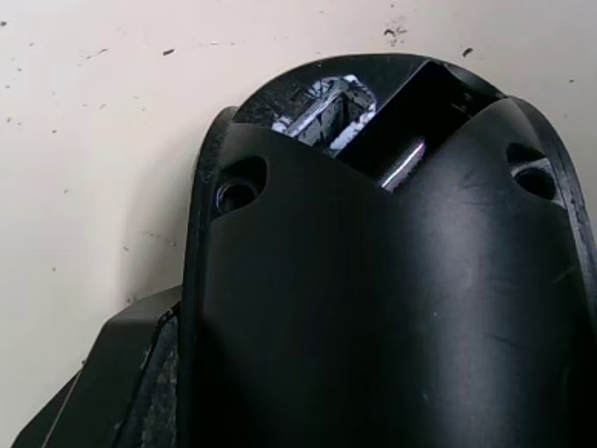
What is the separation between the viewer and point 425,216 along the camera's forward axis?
0.268ft

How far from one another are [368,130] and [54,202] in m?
0.064

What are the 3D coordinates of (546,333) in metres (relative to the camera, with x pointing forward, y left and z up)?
(0.076, -0.032, -0.014)

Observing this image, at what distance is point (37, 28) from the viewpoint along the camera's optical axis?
5.49 inches

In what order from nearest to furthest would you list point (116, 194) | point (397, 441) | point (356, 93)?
1. point (397, 441)
2. point (356, 93)
3. point (116, 194)

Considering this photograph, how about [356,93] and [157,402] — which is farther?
[356,93]

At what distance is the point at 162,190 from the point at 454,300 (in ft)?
0.210

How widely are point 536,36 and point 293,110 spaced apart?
6.4 cm

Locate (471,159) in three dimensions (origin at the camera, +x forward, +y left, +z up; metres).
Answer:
(0.087, -0.025, 0.009)

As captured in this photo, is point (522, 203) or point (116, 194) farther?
point (116, 194)

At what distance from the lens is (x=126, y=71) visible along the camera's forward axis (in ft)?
0.433

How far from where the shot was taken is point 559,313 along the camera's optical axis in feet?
0.253

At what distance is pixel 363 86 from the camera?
0.318 ft

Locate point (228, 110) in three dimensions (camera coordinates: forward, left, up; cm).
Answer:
(10.4, 1.2, 1.9)

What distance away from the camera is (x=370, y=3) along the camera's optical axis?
13.5 cm

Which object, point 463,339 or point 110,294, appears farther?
point 110,294

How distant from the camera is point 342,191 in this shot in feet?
0.278

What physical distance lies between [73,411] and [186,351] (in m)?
0.018

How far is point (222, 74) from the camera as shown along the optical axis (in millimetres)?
130

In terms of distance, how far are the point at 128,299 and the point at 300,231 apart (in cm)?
4.2

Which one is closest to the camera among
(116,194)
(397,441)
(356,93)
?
(397,441)

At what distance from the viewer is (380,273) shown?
0.079m
